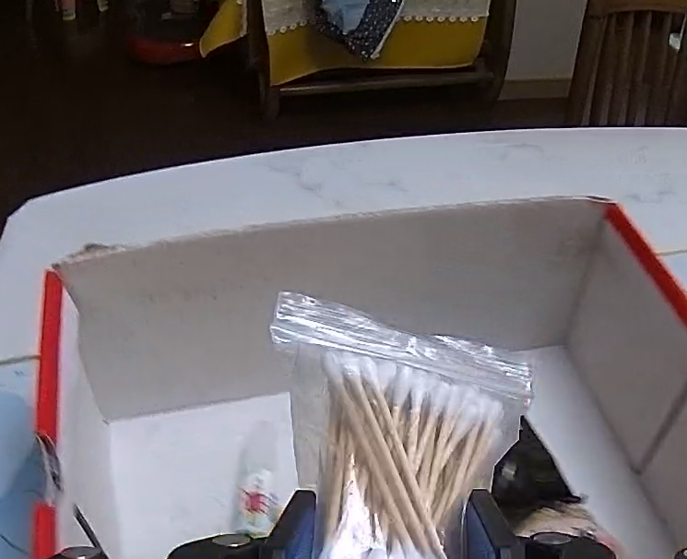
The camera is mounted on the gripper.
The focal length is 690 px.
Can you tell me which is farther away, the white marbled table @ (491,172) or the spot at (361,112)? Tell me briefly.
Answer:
The spot at (361,112), it's more distant.
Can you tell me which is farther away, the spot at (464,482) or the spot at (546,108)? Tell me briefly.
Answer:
The spot at (546,108), it's more distant.
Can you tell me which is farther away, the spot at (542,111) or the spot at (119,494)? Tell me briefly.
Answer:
The spot at (542,111), it's more distant.
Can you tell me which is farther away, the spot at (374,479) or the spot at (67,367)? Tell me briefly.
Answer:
The spot at (67,367), it's more distant.
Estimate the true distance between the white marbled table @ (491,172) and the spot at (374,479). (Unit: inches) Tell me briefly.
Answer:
Just about 17.6 inches.
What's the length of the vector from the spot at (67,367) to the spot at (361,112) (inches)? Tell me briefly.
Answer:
76.4 inches
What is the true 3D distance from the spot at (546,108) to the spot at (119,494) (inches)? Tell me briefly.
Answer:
Straight line: 85.3 inches.
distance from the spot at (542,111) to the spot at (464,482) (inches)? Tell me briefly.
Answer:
Straight line: 87.6 inches.
